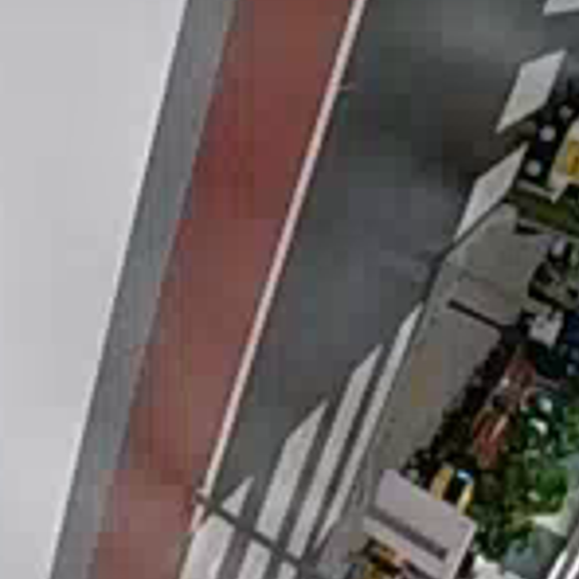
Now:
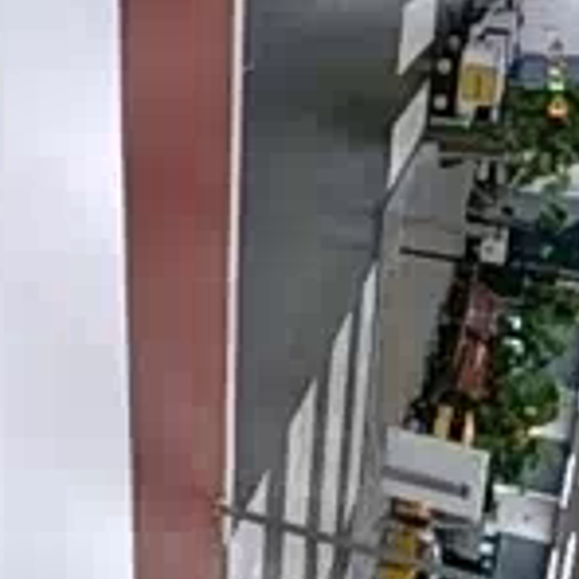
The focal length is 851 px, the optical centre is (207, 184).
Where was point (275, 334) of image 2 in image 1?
[298, 348]
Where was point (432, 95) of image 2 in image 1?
[526, 160]
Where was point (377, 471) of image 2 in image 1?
[362, 507]
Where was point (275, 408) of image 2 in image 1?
[278, 416]
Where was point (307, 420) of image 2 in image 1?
[307, 436]
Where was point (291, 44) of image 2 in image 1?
[396, 75]
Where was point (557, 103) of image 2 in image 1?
out of view
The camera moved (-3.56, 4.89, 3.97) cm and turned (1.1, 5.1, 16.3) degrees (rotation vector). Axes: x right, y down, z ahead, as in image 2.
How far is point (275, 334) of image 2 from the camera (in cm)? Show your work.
Same point in image 1: (298, 348)
Lens distortion: small
With the camera's turn undone = (298, 348) rotated by (-1.1, -5.1, -16.3) degrees = (268, 342)
Shift in y = 342 − 334 = 8 px, too small to triangulate
Estimated depth ≈ 417.3 cm
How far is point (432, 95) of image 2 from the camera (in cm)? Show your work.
Same point in image 1: (526, 160)
Lens distortion: small
With the camera's turn undone = (526, 160) rotated by (-1.1, -5.1, -16.3) degrees = (426, 101)
Shift in x = 426 − 432 = -6 px, too small to triangulate
Estimated depth ≈ 889.3 cm
